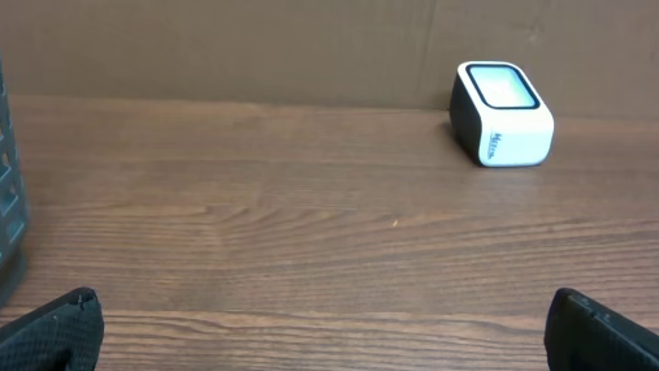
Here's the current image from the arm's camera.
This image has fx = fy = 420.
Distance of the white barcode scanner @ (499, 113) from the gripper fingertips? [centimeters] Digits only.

43.5

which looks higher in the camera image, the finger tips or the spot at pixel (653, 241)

the spot at pixel (653, 241)

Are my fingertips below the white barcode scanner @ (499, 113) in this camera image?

yes

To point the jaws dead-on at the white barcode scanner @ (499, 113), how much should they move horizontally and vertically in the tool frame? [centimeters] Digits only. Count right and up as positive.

(20.3, -8.5)

